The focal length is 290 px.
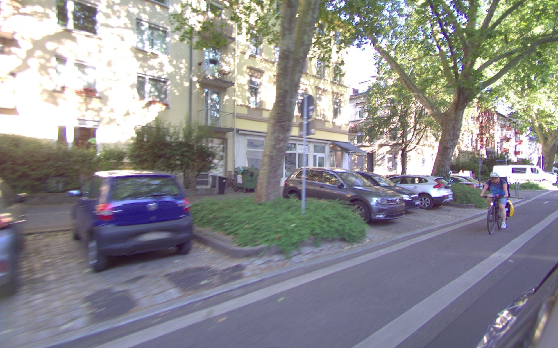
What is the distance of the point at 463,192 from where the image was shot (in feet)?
46.2

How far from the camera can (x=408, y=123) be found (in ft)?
100

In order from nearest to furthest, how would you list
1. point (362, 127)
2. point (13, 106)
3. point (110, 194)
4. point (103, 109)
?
point (110, 194) < point (13, 106) < point (103, 109) < point (362, 127)

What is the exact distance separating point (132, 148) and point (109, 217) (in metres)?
8.17

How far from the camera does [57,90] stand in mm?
13206

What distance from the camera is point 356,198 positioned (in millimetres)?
9116

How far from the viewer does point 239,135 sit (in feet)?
64.8

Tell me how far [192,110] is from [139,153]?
6.33m

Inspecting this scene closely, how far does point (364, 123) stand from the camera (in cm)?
4208

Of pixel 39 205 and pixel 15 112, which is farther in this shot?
pixel 15 112

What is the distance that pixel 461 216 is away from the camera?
1084cm

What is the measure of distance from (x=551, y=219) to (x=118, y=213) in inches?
498

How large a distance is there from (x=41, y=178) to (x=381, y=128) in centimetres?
3164

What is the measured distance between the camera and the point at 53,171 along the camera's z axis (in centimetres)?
1030

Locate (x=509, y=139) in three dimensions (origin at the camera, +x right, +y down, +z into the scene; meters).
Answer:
(59.27, -7.56, 72.94)

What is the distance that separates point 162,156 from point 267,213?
8.01 meters

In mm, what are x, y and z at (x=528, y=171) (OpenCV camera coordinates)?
(29387, 101, 33473)

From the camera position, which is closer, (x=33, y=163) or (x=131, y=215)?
(x=131, y=215)

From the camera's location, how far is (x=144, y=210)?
466cm

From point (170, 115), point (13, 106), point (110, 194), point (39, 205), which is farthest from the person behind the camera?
point (170, 115)

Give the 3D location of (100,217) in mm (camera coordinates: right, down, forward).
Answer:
(-2645, 689, 4377)

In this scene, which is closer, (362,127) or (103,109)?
(103,109)

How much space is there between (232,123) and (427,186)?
12.2m
